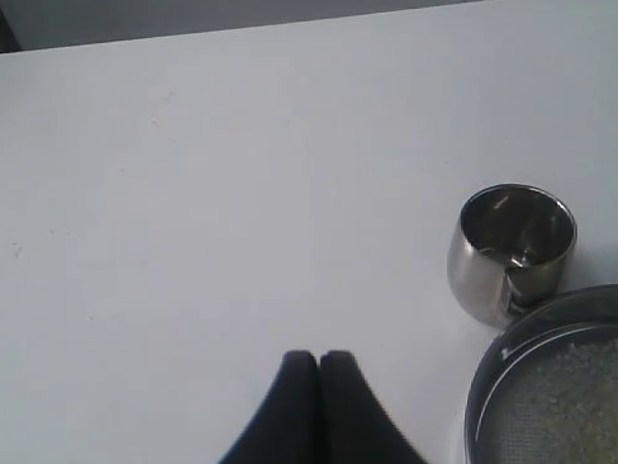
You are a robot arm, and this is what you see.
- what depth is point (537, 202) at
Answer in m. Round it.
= 0.39
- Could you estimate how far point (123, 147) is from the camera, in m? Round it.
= 0.58
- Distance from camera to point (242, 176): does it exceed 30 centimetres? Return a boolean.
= true
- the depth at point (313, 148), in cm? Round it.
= 55
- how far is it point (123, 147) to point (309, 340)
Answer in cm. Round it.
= 27
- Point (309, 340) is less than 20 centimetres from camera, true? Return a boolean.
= false
